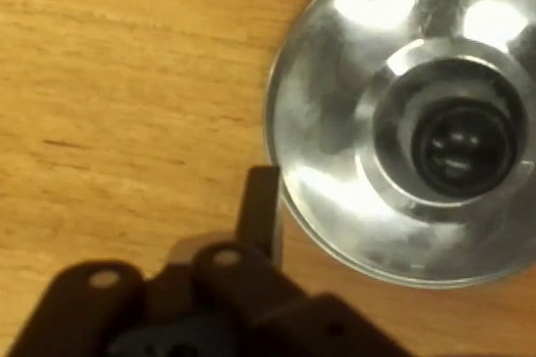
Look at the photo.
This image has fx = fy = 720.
> Please compute the straight-line distance between the shiny round lid at (x=445, y=103) and the dark knob at (x=462, y=137). [metres] No need to be exact.
~0.01 metres
> Estimate the distance between the camera and the dark knob at (x=462, y=137). [metres] No need to be exact.
~0.17 metres
